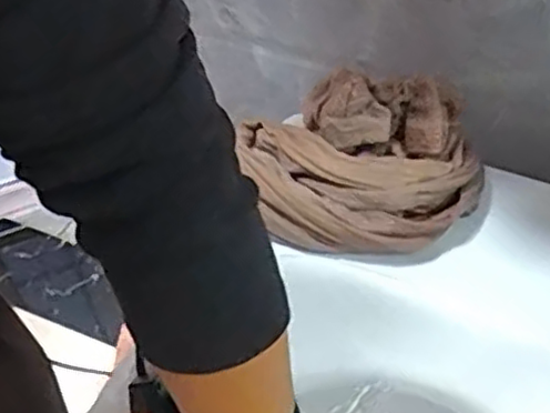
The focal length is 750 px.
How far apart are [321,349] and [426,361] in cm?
7.6

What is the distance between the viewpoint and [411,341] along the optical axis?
1.685 ft

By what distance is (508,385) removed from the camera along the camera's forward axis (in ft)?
1.576

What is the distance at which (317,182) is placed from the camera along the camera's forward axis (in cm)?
56.2

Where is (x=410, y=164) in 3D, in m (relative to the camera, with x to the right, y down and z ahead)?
(0.103, -0.031, 0.557)

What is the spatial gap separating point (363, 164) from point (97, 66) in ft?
1.041

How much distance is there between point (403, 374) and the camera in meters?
0.512

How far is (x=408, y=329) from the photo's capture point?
1.693ft

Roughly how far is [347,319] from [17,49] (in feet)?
1.093

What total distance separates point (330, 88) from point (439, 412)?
0.261 meters

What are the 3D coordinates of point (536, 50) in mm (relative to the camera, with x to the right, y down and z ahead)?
(216, -129, 603)

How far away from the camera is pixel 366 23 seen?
0.637 m

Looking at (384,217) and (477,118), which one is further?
(477,118)

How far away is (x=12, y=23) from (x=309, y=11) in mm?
446

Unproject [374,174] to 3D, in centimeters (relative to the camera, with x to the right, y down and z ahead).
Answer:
(7.4, -2.3, 55.0)

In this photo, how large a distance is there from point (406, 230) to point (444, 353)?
9.5cm

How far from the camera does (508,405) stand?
478 mm

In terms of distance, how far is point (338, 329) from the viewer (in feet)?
1.734

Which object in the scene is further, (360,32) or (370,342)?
(360,32)

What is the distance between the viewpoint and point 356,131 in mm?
567
